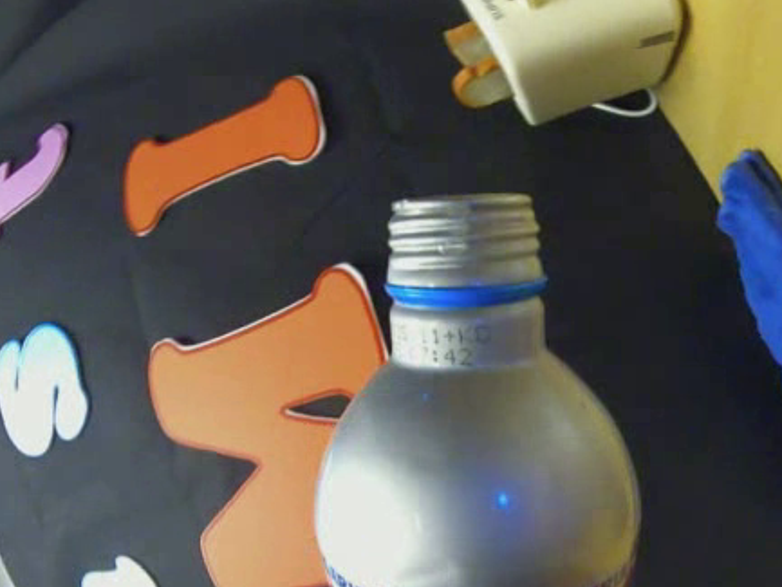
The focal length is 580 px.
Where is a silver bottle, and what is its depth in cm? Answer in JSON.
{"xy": [472, 483], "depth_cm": 8.7}
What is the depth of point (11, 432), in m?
0.742
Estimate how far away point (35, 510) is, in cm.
73.1
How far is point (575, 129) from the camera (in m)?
0.554
